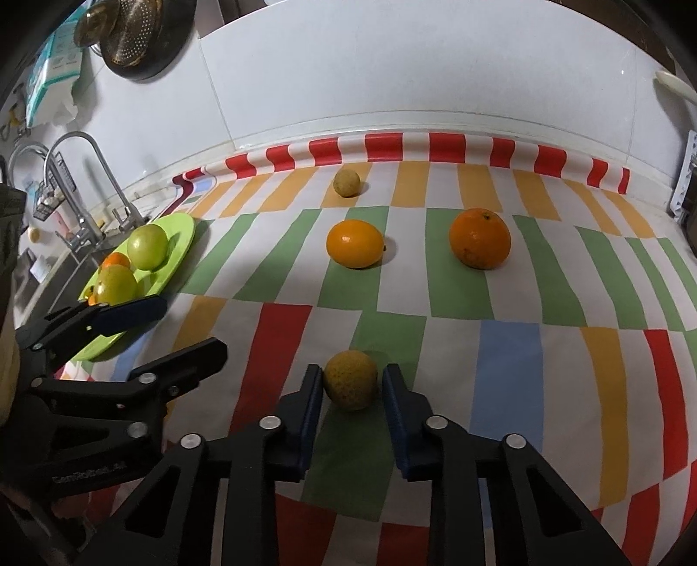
<question>Could you tell me the width of the small yellow fruit at (350, 381)?
(1) 2.3 centimetres (2) 4.5 centimetres</question>
<answer>(1) 2.3 centimetres</answer>
<question>ok so the small yellow fruit at (350, 381) and the small brownish fruit at (347, 182), which one is further away from the camera in this shot
(1) the small yellow fruit (2) the small brownish fruit</question>
<answer>(2) the small brownish fruit</answer>
<question>How much distance separates the camera from the cloth at (505, 348)?
(1) 20.3 centimetres (2) 12.7 centimetres</question>
<answer>(2) 12.7 centimetres</answer>
<question>Q: distance between the small yellow fruit at (350, 381) and the small brownish fruit at (347, 182)?
(1) 4.2 centimetres (2) 19.5 centimetres (3) 9.1 centimetres (4) 41.9 centimetres</question>
<answer>(2) 19.5 centimetres</answer>
